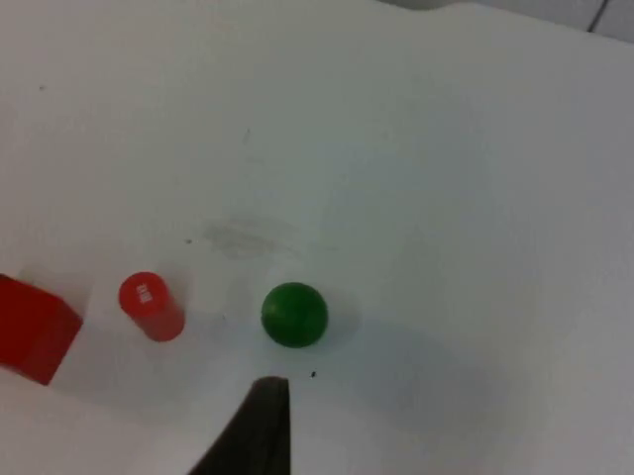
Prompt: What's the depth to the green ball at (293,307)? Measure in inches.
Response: 15.1 in

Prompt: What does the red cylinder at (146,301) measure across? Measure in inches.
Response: 1.0 in

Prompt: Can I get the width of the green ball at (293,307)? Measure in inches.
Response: 1.7 in

